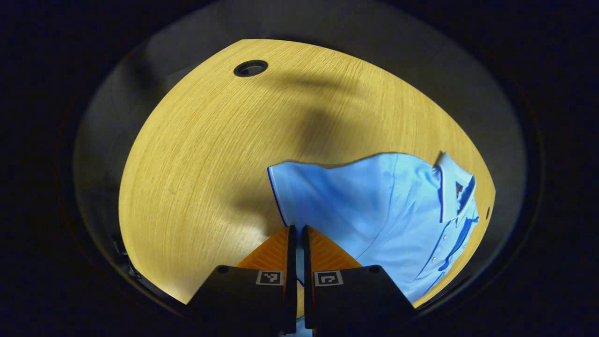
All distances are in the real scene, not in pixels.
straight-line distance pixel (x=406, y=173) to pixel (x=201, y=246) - 26.7 cm
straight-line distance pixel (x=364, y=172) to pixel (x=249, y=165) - 12.2 cm
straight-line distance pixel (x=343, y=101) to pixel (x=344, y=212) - 15.4 cm
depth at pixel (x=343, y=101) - 16.9 cm
